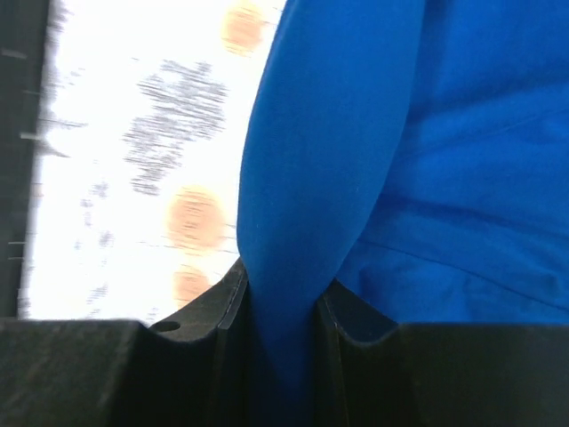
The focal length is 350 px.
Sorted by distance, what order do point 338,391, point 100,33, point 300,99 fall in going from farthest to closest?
point 100,33, point 300,99, point 338,391

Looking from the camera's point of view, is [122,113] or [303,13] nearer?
[303,13]

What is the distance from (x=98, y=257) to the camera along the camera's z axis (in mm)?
220

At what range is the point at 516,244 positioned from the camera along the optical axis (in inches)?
6.65

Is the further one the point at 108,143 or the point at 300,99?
the point at 108,143

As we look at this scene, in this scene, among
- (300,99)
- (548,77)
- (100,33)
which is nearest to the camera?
(300,99)

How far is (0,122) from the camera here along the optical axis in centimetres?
23.1

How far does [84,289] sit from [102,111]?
0.114 metres

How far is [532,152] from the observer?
162 mm

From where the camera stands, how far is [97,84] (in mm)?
209

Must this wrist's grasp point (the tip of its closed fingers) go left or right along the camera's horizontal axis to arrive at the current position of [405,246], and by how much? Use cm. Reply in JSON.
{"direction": "right", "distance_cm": 6.1}

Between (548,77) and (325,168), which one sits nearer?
(325,168)

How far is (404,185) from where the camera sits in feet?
0.544

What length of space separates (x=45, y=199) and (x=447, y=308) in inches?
9.87

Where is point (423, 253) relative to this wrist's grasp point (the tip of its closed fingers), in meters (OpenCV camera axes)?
(0.070, -0.001, 0.022)

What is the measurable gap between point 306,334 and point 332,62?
0.082 metres

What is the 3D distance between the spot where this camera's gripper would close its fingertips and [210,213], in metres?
0.067

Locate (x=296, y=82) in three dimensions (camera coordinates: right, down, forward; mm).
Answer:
(3, -40, 104)

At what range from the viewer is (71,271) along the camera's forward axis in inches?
8.91

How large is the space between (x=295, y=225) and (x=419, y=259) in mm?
96

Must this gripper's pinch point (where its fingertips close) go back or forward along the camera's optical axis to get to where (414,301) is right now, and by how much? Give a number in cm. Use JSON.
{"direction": "forward", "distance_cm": 2.4}

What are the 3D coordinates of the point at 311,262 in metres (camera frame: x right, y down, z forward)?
(0.008, 0.014, 0.104)

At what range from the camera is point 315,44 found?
104mm

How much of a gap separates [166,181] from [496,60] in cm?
17.8

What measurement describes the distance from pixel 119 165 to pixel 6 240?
0.108 metres

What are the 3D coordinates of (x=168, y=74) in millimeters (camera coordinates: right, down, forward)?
(-66, -81, 197)

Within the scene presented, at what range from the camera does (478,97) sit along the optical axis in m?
0.159
